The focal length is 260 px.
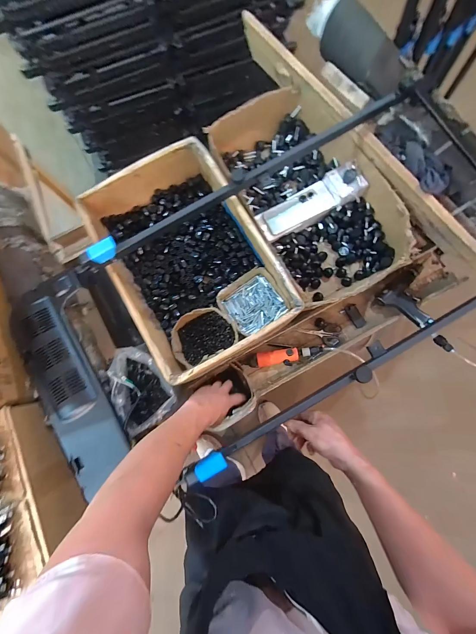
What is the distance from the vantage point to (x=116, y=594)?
0.22 meters

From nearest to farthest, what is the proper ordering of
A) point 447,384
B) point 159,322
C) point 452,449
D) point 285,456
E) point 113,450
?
point 113,450
point 159,322
point 285,456
point 447,384
point 452,449

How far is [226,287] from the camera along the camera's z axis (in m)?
0.70

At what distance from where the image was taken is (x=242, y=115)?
28.85 inches

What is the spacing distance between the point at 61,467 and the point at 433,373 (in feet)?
4.87

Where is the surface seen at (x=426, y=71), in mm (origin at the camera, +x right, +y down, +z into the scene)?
(574, -748, 802)

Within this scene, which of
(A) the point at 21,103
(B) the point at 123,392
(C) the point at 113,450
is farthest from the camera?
(A) the point at 21,103

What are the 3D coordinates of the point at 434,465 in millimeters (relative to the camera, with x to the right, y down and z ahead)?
(1083, 822, 1456)

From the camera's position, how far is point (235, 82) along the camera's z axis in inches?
54.58

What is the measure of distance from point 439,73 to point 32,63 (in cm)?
140.8

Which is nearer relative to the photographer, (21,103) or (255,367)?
(255,367)

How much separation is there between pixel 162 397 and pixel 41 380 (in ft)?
0.81

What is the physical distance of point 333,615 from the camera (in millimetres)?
260

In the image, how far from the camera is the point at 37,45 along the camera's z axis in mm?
924

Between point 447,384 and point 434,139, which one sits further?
point 447,384

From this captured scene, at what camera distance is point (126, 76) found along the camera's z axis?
1.05 metres

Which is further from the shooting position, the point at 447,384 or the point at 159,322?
the point at 447,384

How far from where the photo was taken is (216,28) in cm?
98.6

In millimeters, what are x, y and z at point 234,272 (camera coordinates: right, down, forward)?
(-9, -123, 732)

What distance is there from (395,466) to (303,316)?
148.6cm

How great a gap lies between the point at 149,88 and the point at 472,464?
2.31 m

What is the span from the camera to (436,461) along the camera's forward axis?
4.708ft

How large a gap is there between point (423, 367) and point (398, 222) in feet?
3.13
